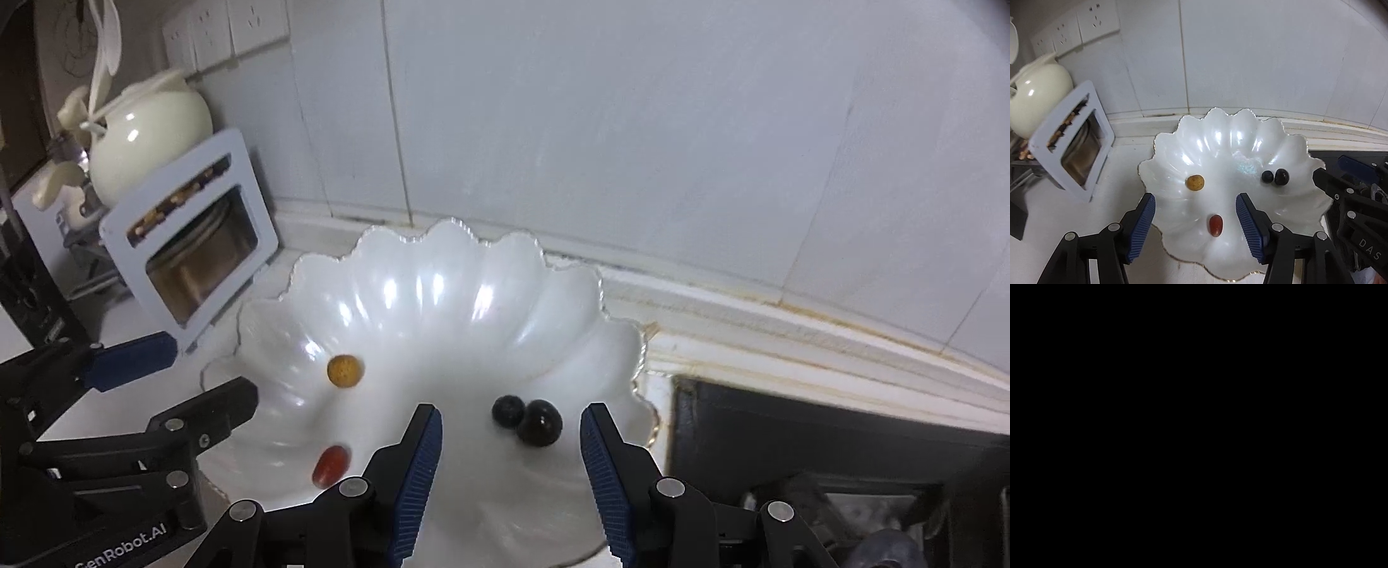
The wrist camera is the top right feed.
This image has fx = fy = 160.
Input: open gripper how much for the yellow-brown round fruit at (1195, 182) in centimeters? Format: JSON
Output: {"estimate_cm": 3.0}
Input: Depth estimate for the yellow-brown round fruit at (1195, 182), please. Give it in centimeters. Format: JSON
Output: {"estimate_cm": 24.7}
